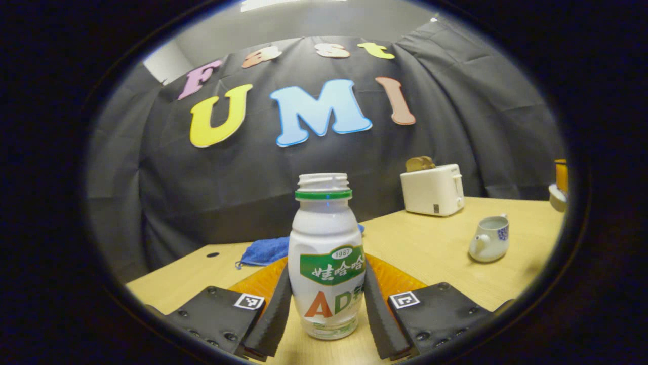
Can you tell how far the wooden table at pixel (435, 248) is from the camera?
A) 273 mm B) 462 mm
A) 273 mm
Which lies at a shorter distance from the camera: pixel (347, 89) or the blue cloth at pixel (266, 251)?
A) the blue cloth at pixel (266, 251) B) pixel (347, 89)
A) the blue cloth at pixel (266, 251)
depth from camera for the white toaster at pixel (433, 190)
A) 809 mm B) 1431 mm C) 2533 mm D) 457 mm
D) 457 mm
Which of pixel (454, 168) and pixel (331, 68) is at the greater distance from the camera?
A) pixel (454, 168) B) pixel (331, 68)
B) pixel (331, 68)
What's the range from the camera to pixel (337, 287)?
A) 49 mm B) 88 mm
B) 88 mm
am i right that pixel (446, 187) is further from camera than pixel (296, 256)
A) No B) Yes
B) Yes
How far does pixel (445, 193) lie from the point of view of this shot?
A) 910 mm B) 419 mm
B) 419 mm
